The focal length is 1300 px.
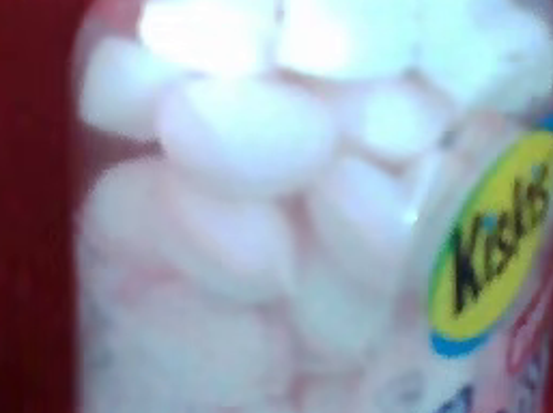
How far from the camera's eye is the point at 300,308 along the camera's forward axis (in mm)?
86

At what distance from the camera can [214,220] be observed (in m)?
0.09

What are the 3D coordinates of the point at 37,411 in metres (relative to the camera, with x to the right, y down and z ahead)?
(-0.023, 0.020, 0.131)

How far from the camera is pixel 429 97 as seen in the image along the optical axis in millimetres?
85

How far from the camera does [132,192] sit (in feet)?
0.30

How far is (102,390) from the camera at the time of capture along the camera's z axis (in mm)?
98

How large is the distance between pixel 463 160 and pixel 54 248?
0.05m

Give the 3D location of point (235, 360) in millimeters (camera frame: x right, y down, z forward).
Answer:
(-3, 10, 89)

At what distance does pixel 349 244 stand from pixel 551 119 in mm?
20

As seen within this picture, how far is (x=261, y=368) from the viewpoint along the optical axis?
0.289 feet

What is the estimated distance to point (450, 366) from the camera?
0.09 meters

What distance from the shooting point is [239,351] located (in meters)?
0.09

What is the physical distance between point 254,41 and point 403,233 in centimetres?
1.6

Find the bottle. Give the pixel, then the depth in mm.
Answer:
(328, 205), 85 mm
